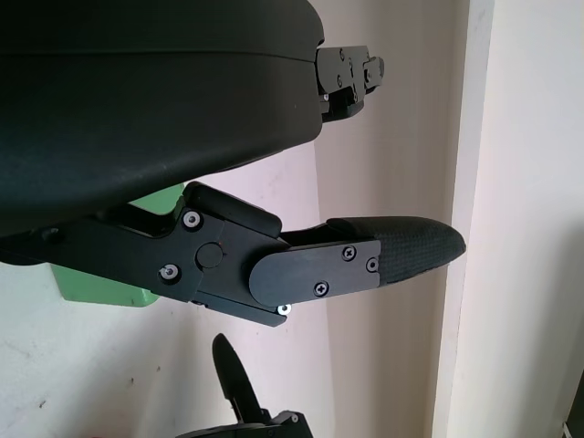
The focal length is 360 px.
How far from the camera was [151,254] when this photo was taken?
0.078 m

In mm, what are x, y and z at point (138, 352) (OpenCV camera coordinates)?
(-84, 75, 196)

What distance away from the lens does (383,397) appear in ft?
2.189

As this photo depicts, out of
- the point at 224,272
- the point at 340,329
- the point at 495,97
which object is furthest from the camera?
the point at 340,329

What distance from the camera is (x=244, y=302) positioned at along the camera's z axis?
8.8 cm

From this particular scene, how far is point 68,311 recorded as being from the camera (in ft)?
0.516

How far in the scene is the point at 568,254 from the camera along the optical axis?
1.631ft

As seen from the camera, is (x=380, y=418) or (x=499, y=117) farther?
(x=380, y=418)

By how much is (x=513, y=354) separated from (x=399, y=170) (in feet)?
1.148

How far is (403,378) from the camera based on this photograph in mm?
645

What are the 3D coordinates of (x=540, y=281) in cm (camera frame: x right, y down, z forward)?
(36.4, 9.7, 51.8)

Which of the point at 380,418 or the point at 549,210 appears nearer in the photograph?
the point at 549,210

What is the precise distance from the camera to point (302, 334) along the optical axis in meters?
0.444

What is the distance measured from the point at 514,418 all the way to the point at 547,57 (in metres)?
0.572

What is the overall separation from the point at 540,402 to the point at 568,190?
14.38 inches

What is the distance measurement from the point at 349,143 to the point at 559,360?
471 mm

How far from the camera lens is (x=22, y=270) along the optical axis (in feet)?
0.458

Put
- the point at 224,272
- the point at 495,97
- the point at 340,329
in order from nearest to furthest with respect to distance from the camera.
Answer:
the point at 224,272
the point at 495,97
the point at 340,329

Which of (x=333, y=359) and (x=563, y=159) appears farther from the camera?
(x=333, y=359)

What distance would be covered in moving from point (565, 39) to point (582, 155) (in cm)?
14.4

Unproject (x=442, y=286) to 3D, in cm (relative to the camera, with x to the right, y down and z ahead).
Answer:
(22.5, 10.5, 53.2)

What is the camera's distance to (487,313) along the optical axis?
55.2 cm

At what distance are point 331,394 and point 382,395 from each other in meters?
0.134
